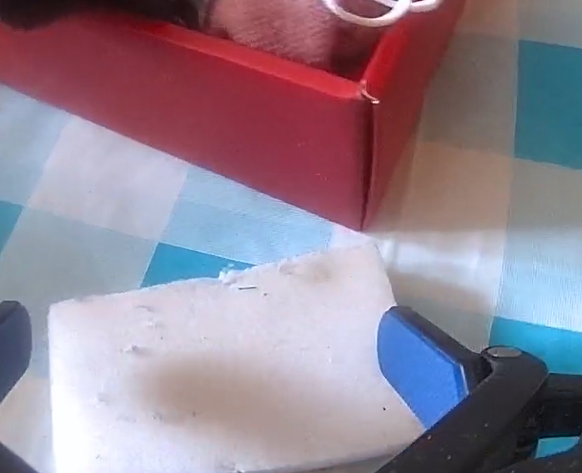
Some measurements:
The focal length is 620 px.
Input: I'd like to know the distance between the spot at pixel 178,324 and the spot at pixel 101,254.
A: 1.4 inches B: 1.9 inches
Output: B
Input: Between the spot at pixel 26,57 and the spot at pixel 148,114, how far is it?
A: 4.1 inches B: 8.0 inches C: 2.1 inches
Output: C
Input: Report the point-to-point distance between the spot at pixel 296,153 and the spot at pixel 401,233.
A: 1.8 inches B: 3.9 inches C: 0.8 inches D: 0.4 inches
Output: A
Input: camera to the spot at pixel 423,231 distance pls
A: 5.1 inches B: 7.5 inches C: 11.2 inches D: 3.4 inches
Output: B
